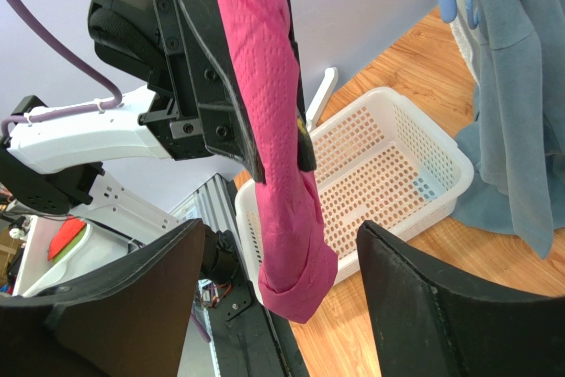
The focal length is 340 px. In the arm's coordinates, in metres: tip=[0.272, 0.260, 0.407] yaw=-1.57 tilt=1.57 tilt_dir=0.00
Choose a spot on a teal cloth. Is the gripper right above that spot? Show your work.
Teal cloth: at (531, 118)
Where the gripper would land: (451, 375)
Offset right in the picture ~ 0.139 m
Offset up in the picture ~ 0.109 m
Picture right, in the arm's axes = (cos(yaw), sin(yaw)) = (cos(-1.57), sin(-1.57)) = (0.001, -1.000)
Picture up, in the arm's axes = (-sin(yaw), cos(yaw)) = (1.000, 0.001)
Move = offset right * picture right + offset up * picture up = 0.139 * (0.001, -1.000) + 0.109 * (1.000, 0.001) = (0.109, -0.139) m
New position = tip + move = (0.272, 0.260) + (0.109, -0.139) = (0.381, 0.121) m
Distance to move = sqrt(0.109**2 + (-0.139)**2) = 0.177 m
Lined up (within 0.02 m)? 0.177 >= 0.02, so no
